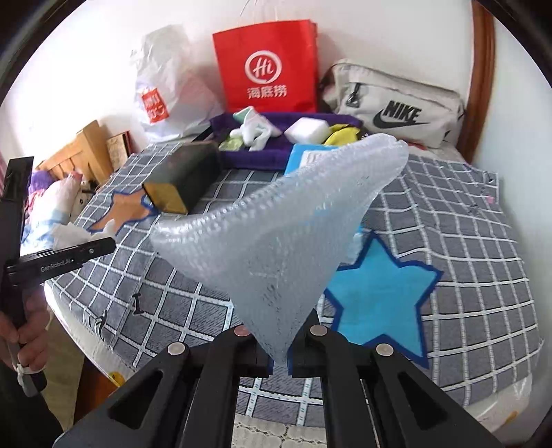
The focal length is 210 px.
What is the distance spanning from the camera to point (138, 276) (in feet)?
0.761

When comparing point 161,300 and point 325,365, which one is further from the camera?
point 161,300

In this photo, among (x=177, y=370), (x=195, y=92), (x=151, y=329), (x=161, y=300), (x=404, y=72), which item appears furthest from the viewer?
(x=195, y=92)

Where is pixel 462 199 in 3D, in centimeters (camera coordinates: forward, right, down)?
(27.7, 33.1, -6.4)

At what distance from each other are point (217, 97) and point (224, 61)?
0.407 ft

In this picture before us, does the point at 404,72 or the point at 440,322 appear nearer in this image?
the point at 440,322

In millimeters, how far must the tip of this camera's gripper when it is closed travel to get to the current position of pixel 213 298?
113

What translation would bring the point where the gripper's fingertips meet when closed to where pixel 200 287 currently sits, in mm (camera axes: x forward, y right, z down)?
(90, -90, 23)

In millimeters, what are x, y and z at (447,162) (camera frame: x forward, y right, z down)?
(355, 383, -167)

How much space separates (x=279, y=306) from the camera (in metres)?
0.065

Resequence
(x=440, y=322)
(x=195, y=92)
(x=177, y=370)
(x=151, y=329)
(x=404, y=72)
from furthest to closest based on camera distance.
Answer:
(x=195, y=92)
(x=404, y=72)
(x=151, y=329)
(x=440, y=322)
(x=177, y=370)

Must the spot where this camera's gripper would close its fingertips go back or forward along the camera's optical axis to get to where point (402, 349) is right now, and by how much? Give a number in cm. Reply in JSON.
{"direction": "forward", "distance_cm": 2.5}

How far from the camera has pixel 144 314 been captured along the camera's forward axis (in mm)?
199

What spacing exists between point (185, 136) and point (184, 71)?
0.187 m

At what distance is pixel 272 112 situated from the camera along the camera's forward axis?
0.459m

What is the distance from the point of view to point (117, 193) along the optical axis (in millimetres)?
368

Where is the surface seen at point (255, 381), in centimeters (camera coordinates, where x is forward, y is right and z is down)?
(15.4, -2.2, 12.9)

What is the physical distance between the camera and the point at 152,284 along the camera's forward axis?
224 mm

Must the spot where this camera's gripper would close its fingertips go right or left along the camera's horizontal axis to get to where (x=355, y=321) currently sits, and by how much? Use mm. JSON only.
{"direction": "right", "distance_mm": 70}

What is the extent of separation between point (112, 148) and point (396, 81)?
110.8 centimetres

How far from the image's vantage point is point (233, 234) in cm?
5.4

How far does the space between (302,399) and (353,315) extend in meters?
0.092

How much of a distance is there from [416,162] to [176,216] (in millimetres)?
458

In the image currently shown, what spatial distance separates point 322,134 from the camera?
0.328 metres

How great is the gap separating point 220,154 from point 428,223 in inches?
13.64

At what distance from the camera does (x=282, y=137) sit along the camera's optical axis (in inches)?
16.67

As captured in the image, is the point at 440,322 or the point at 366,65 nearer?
the point at 440,322
